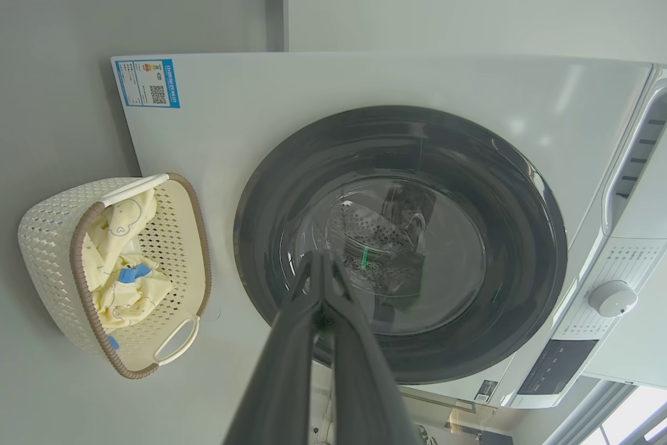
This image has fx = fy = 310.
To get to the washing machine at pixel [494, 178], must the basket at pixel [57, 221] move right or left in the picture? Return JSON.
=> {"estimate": "right"}
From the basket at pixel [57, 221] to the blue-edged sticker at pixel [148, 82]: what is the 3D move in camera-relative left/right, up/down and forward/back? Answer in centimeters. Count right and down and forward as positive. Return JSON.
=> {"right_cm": 5.3, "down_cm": -20.3, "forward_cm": 9.7}
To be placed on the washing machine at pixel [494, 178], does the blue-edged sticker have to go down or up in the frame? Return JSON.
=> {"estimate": "down"}
